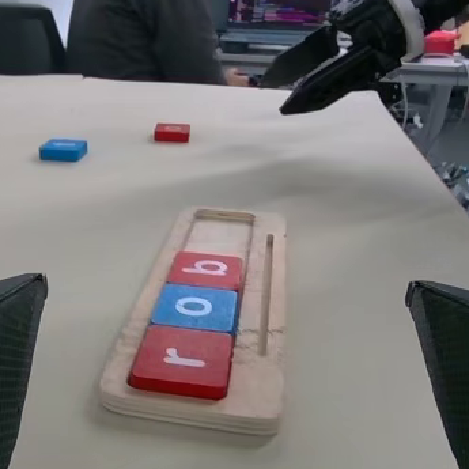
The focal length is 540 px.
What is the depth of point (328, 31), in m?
0.405
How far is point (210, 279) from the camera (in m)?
0.220
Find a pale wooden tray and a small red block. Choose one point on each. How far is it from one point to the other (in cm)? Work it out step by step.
Pale wooden tray: pixel (252, 408), depth: about 16.1 cm
Small red block: pixel (180, 362), depth: about 17.2 cm
Difference in the image plane: about 2.5 cm
Depth difference = 17.2 - 16.1 = 1.1 cm
Total distance = sqrt(difference in the image plane^2 + depth difference^2) = sqrt(2.5^2 + 1.1^2) = 2.7 cm
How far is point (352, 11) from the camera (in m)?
0.360
